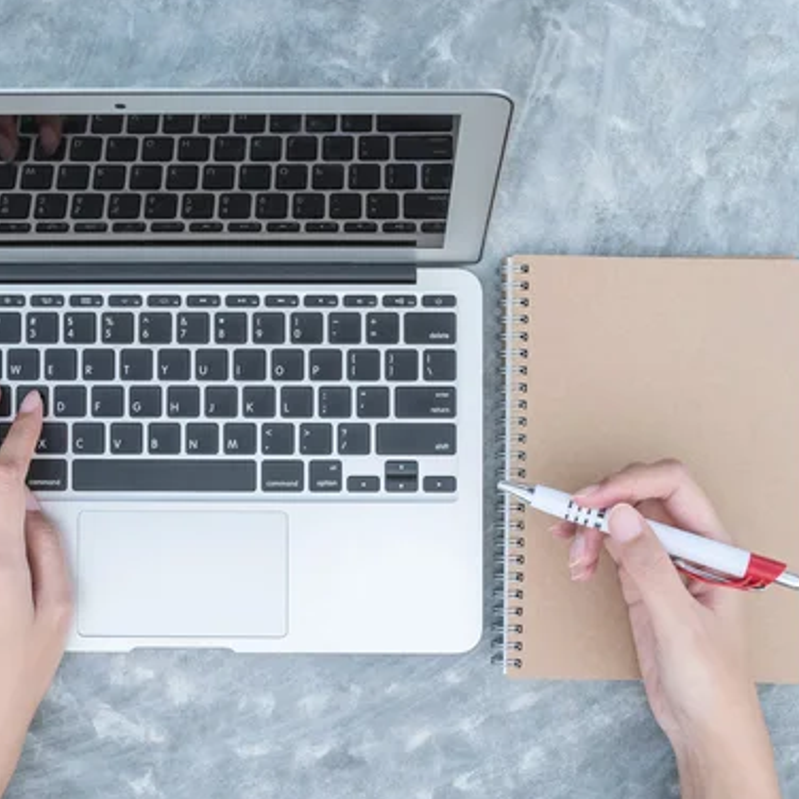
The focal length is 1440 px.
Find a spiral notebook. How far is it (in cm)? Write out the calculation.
Position in the image: (649, 409)
Edge pixels: (602, 676), (683, 260)
Size in the image = sqrt((683 - 602)^2 + (676 - 260)^2) = 424 px
Actual size: about 20.2 cm
Distance from the camera = focal length * actual size / size in the image = 1440 * 20.2 / 424 = 68.6 cm
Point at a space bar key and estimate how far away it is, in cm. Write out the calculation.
Position in the image: (164, 474)
Edge pixels: (71, 474), (256, 474)
Size in the image = 256 - 71 = 185 px
Actual size: about 8.7 cm
Distance from the camera = focal length * actual size / size in the image = 1440 * 8.7 / 185 = 67.7 cm
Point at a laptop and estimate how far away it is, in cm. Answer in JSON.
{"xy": [196, 338], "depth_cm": 68.0}
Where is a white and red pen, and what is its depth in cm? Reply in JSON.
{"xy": [672, 542], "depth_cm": 64.3}
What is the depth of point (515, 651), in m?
0.687
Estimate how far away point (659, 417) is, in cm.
68.6
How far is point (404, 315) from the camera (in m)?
0.679
